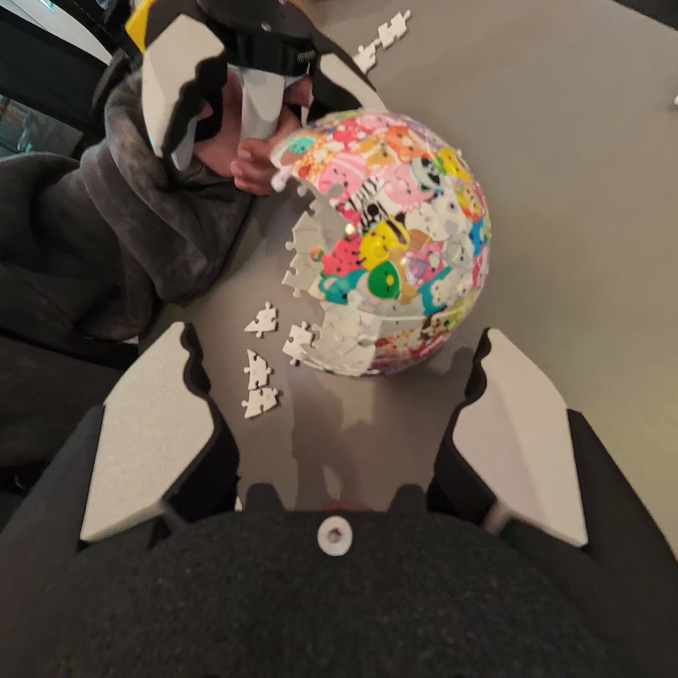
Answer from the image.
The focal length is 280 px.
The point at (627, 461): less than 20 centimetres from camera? yes
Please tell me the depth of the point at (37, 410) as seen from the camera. 28.0 centimetres
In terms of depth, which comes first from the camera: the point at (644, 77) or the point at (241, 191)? the point at (644, 77)
